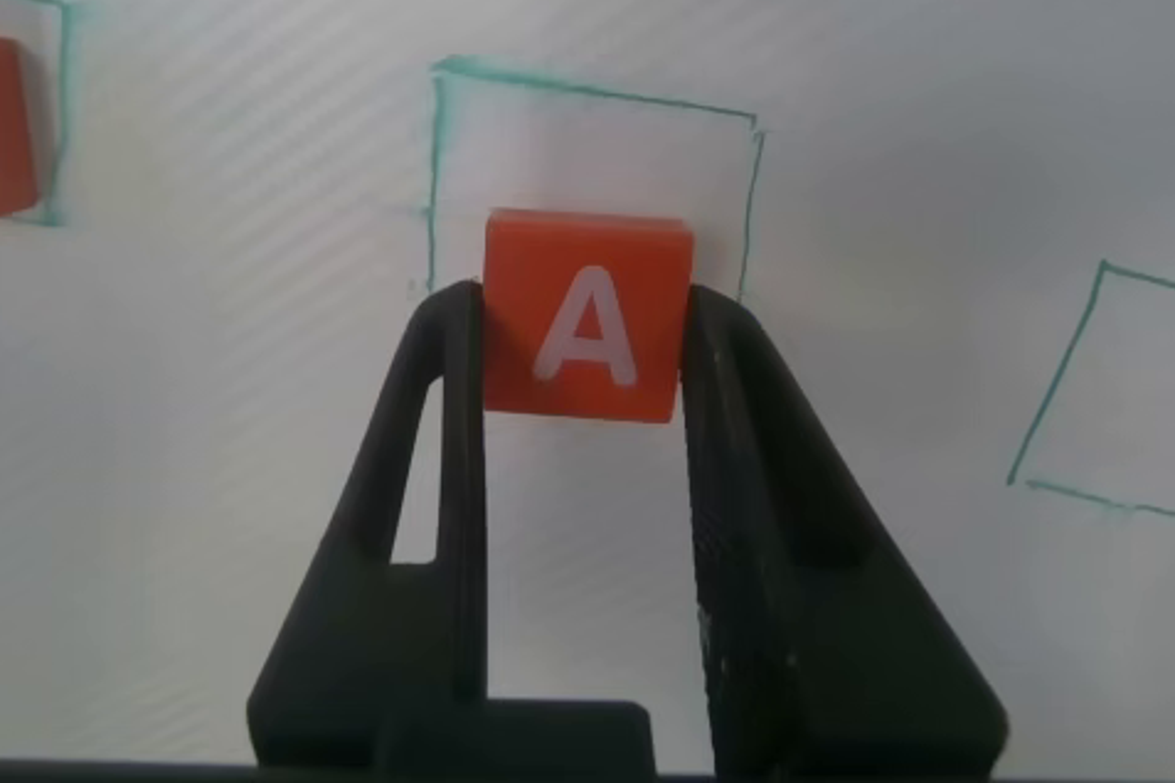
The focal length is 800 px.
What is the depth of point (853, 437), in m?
0.156
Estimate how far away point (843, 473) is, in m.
0.085
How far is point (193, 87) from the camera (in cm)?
14.1
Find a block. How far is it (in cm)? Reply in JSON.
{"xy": [589, 318], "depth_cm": 11.4}
